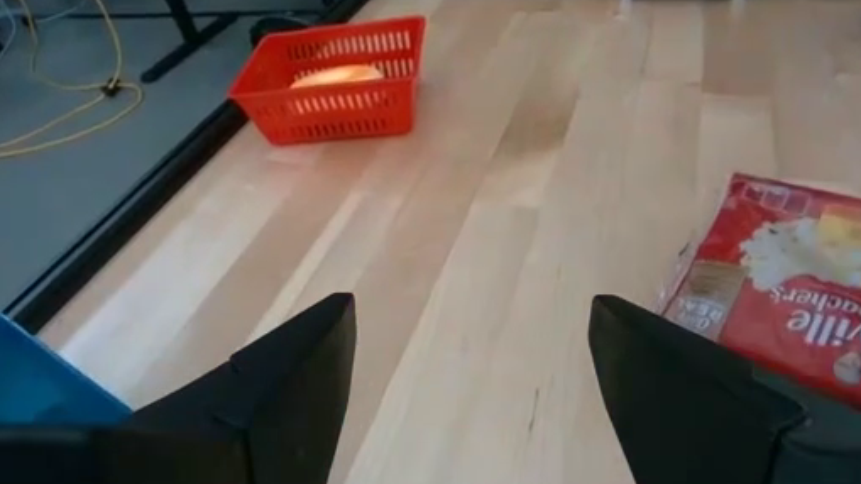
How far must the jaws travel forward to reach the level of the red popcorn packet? 150 mm.
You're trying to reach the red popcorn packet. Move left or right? Right.
